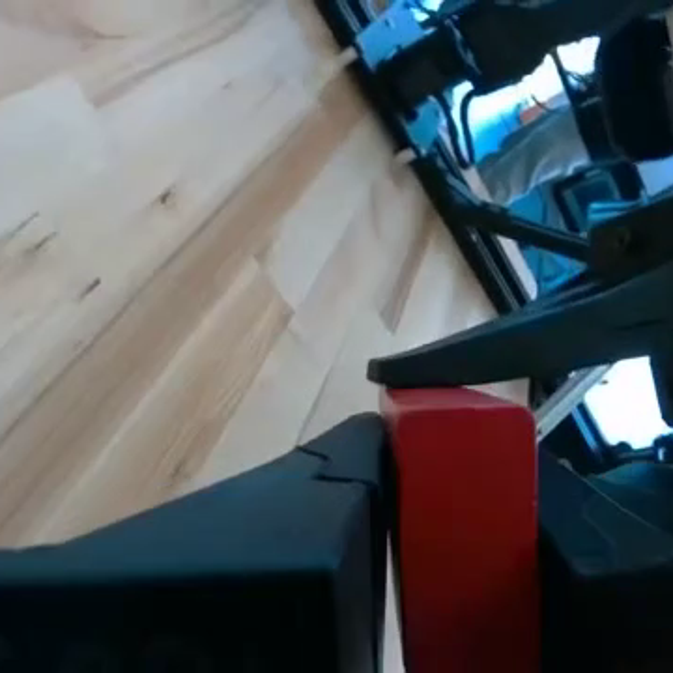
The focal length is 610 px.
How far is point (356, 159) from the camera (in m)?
0.527
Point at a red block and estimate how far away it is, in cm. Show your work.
Position in the image: (464, 440)
Opposite edges: (396, 533), (536, 529)
Size in the image = √((536 − 396)² + (533 − 529)²) = 140 px
Actual size ≈ 1.6 cm
Distance from the camera = focal length × actual size / size in the image = 610 × 1.6 / 140 = 7.0 cm
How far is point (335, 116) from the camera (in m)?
0.517
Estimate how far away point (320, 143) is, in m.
0.482
